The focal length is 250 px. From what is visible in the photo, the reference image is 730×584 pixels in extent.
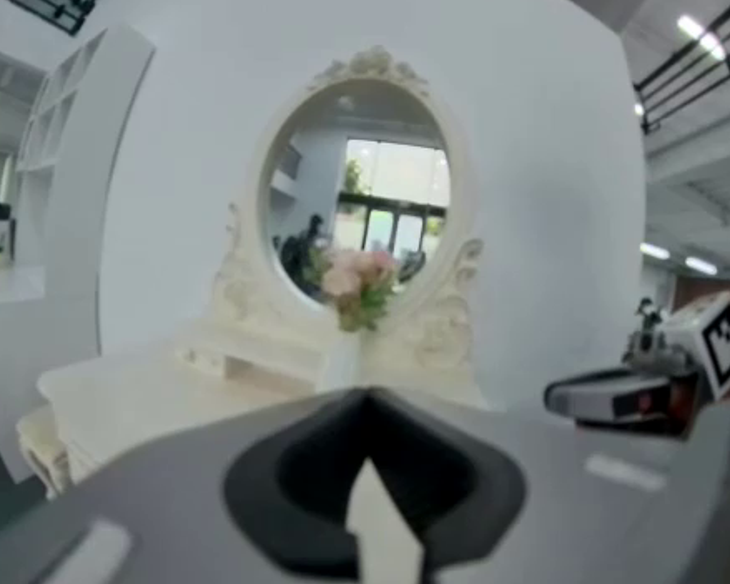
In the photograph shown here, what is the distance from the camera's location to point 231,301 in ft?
1.97

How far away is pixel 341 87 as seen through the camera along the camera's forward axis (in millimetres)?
495

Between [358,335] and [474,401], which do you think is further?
[474,401]

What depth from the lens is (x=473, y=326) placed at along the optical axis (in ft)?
1.84

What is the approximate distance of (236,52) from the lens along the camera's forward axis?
0.55 m

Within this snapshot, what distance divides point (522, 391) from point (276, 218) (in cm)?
77.5

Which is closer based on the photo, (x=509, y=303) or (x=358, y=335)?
(x=358, y=335)

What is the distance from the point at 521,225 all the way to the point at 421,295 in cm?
29.1

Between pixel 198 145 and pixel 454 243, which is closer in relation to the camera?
pixel 454 243

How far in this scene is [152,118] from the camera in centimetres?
61.9

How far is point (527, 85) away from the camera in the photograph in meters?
0.45

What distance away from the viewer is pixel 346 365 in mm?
387

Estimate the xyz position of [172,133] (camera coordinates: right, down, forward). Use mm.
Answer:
(-648, -511, 609)

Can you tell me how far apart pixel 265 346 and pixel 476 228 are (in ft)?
1.81

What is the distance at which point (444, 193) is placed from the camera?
1.748 feet

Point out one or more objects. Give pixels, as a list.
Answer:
- mirror (363, 213)

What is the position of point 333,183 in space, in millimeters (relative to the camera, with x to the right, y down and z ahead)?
(-80, -271, 587)

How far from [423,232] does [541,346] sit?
0.41m
